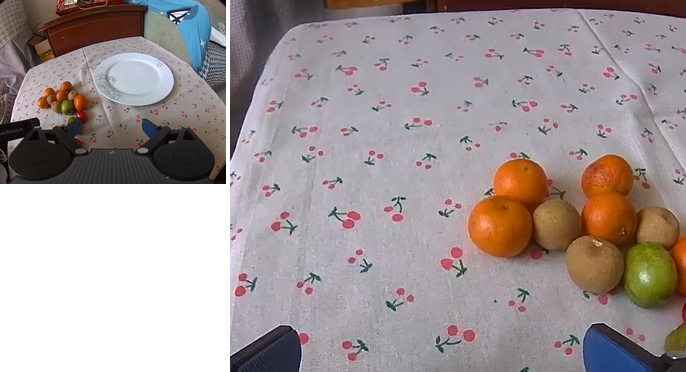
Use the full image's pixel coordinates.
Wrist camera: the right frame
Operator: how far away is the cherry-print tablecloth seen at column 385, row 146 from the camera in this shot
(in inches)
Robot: 11
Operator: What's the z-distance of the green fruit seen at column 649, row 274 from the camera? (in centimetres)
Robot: 19
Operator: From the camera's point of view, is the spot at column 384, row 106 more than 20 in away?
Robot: No.
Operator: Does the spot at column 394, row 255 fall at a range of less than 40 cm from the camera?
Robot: Yes.
